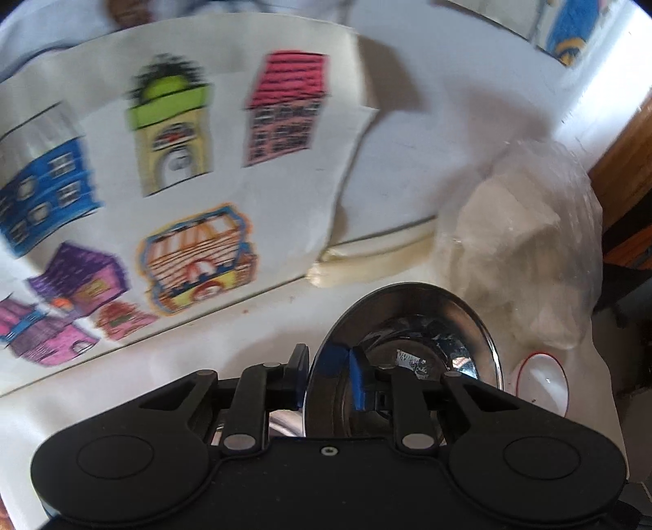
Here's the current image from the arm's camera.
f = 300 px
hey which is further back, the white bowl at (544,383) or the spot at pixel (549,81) white bowl at (544,383)
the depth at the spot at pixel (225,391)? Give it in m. 0.090
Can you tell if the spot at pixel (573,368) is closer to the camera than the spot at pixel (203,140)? no
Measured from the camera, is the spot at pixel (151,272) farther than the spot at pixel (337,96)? yes
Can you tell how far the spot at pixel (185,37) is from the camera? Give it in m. 0.070
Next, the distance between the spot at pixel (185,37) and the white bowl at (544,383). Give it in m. 0.397
